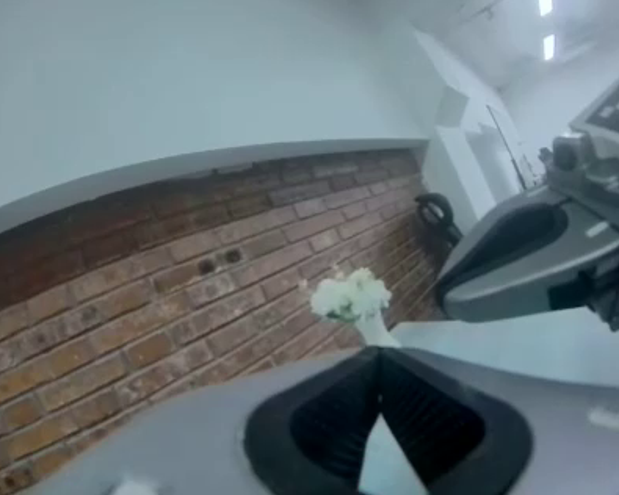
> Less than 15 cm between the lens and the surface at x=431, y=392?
yes
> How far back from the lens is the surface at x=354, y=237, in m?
approximately 0.825 m
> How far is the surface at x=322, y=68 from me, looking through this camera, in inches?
approximately 29.7 in
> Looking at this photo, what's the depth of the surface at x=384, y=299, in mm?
approximately 414 mm
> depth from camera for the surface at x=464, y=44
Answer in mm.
approximately 2175 mm
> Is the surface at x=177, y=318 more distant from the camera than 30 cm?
yes
